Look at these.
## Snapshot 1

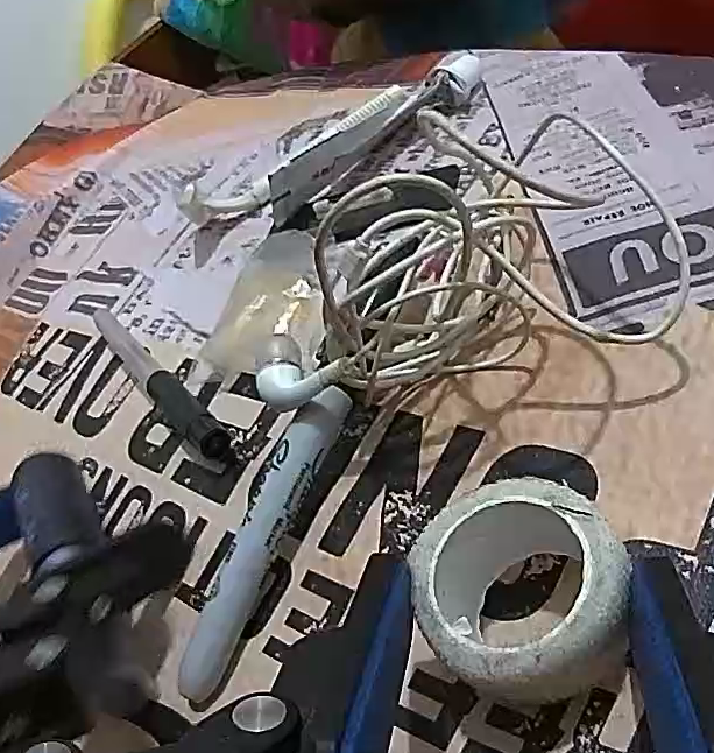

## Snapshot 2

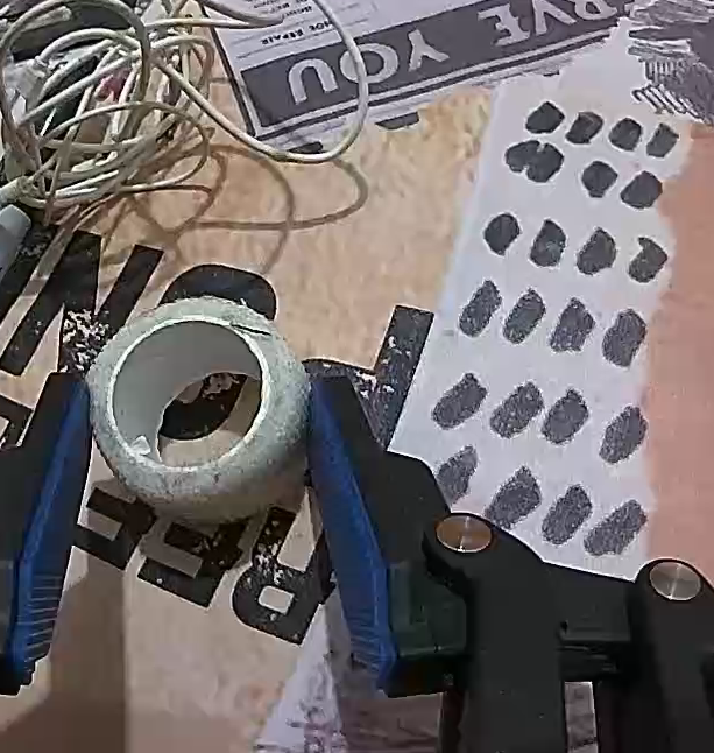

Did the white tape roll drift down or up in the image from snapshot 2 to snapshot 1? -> down
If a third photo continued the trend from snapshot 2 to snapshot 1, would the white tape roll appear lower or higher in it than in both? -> lower
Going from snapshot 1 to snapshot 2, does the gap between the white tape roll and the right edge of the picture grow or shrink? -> grow
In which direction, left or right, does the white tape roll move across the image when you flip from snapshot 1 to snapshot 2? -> left
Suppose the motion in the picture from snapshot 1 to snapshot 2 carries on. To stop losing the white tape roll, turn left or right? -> left
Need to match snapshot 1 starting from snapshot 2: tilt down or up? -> up
